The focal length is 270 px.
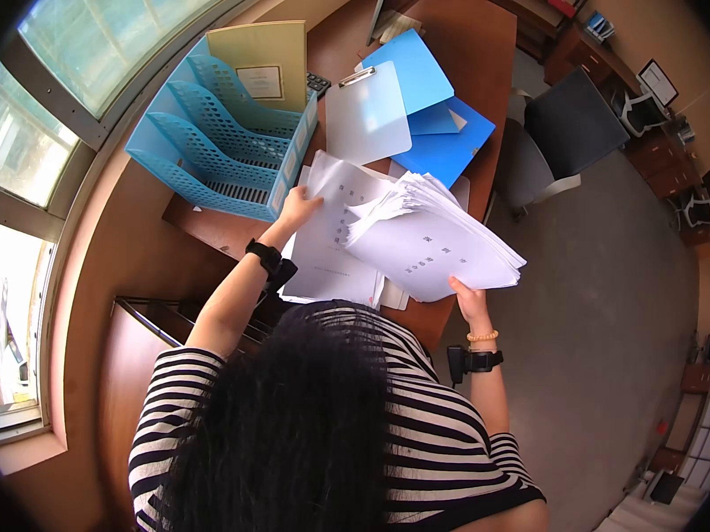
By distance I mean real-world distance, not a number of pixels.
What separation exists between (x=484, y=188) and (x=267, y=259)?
0.608 metres

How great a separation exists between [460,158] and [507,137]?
2.871 ft

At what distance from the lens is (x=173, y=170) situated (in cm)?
40.5

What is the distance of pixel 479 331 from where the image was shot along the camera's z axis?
43.2 centimetres

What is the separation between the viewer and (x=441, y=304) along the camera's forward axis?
0.624 meters

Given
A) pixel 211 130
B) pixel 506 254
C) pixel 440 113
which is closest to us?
pixel 506 254

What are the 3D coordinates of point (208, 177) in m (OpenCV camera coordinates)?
(-0.388, -0.233, 0.616)

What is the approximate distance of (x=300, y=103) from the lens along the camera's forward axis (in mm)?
575

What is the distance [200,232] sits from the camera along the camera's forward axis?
2.033 feet

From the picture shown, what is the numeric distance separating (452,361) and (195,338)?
416mm

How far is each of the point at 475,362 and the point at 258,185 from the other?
628 mm

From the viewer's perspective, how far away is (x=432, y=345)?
62.4 centimetres

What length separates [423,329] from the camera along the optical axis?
2.025 feet

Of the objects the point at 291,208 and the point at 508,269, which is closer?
the point at 508,269

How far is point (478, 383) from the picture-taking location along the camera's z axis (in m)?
0.407

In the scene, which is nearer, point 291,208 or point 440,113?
point 291,208

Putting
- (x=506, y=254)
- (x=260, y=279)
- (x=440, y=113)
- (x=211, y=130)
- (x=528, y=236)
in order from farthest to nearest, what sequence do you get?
1. (x=528, y=236)
2. (x=440, y=113)
3. (x=211, y=130)
4. (x=260, y=279)
5. (x=506, y=254)

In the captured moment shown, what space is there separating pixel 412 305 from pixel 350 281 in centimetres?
15.7

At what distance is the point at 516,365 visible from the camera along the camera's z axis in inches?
55.16

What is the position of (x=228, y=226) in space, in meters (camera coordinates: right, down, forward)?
(-0.321, -0.098, 0.631)

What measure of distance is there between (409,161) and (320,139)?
242 millimetres

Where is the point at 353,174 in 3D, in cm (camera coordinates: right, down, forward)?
(-0.4, -20.3, 58.3)

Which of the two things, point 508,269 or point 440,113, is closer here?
point 508,269
